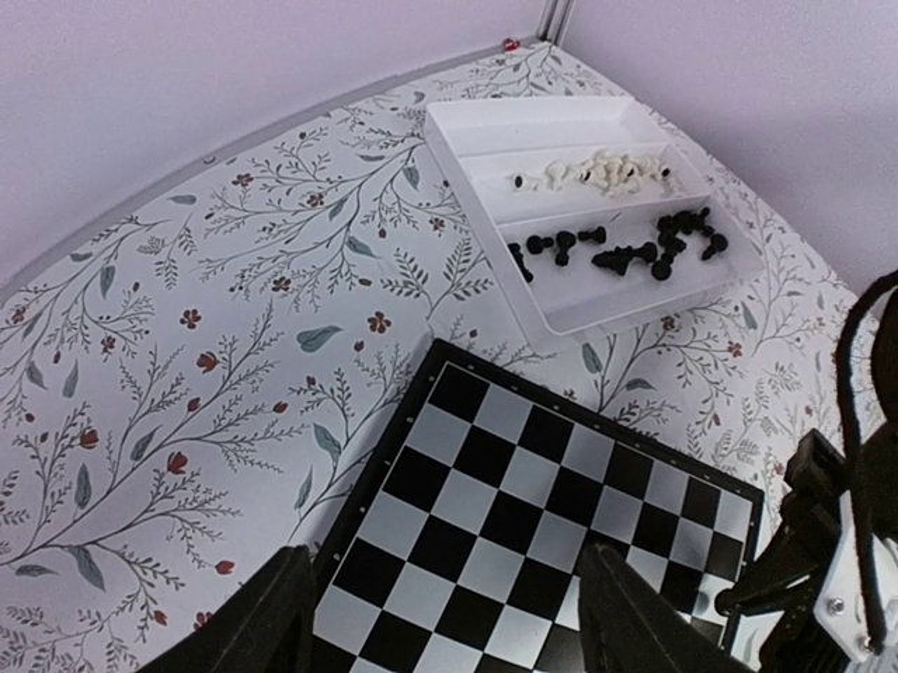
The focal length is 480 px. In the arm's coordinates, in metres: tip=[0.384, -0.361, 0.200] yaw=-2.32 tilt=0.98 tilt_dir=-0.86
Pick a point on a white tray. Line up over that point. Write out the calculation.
White tray: pixel (484, 140)
Where the gripper would land: (397, 578)
Error right in the picture ≈ 0.071 m
Error up in the picture ≈ 0.391 m
Picture right, in the arm's axes = (cos(yaw), sin(yaw)) = (cos(-2.32), sin(-2.32)) = (-0.681, -0.732)
Picture up, in the arm's axes = (-sin(yaw), cos(yaw)) = (0.732, -0.681)
Move = error right · picture right + error up · picture up = 0.071 · (-0.681, -0.732) + 0.391 · (0.732, -0.681) = (0.238, -0.318) m
Goal = tip + move = (0.384, -0.361) + (0.238, -0.318) = (0.622, -0.679) m
Length of the move = √(0.238² + (-0.318)²) = 0.397 m
Already lined up (within 0.02 m)? 0.397 ≥ 0.02, so no
